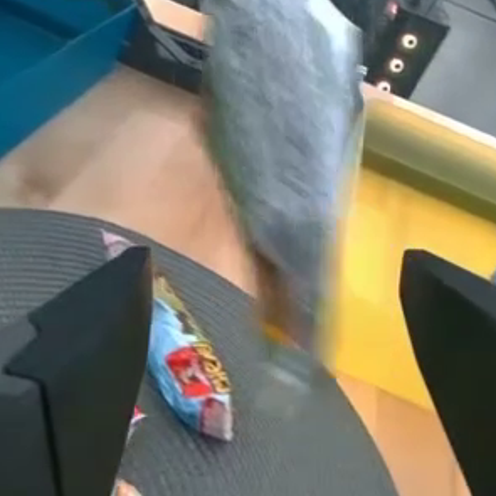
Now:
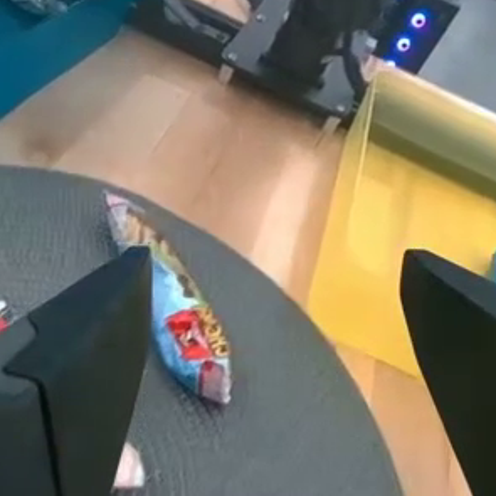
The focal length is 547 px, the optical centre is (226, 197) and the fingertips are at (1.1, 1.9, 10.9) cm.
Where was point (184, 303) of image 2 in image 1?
[183, 340]
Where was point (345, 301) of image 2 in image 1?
[345, 332]
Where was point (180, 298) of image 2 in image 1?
[179, 335]
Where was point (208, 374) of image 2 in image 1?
[209, 411]
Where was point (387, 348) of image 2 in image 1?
[389, 377]
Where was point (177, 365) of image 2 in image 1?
[178, 403]
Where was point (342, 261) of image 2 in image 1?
[340, 290]
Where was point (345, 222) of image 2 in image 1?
[341, 251]
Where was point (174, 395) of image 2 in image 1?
[174, 433]
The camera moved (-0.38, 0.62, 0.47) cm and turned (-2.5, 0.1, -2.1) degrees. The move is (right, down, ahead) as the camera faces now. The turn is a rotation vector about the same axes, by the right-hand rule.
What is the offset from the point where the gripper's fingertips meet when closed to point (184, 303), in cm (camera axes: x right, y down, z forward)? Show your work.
Same point in image 1: (183, 340)
Lens distortion: small
Without the rotation = (183, 340) rotated by (2.5, -0.1, 2.1) degrees = (178, 313)
Parallax in y = 313 - 303 = 10 px
Pixels from centre = 313 - 197 = 116 px
Depth = (focal length * move down - pixels from centre * move ahead) / parallax = (547 * 0.62 - 116 * 0.47) / 10 = (339.14 - 54.52) / 10 = 284.62 / 10 = 28.5 cm
Right of the camera = (x - centre x) * depth / focal length = (184 - 226) * 28.5 / 547 = -2.2 cm
Down from the camera = (y - centre y) * depth / focal length = (303 - 197) * 28.5 / 547 = 5.5 cm
Offset = (right, down, depth) - fingertips = (-2.2, 5.5, 28.5) - (1.1, 1.9, 10.9) = (-3.3, 3.6, 17.6) cm
Between the fingers? no
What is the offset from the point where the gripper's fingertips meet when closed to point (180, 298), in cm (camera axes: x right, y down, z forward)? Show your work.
Same point in image 1: (179, 335)
Lens distortion: small
Without the rotation = (179, 335) rotated by (2.5, -0.1, 2.1) degrees = (174, 308)
Parallax in y = 308 - 298 = 10 px
Pixels from centre = 308 - 197 = 111 px
Depth = (focal length * move down - pixels from centre * move ahead) / parallax = (547 * 0.62 - 111 * 0.47) / 10 = (339.14 - 52.17) / 10 = 286.97 / 10 = 28.7 cm
Right of the camera = (x - centre x) * depth / focal length = (180 - 226) * 28.7 / 547 = -2.4 cm
Down from the camera = (y - centre y) * depth / focal length = (298 - 197) * 28.7 / 547 = 5.3 cm
Offset = (right, down, depth) - fingertips = (-2.4, 5.3, 28.7) - (1.1, 1.9, 10.9) = (-3.5, 3.4, 17.8) cm
Between the fingers? no
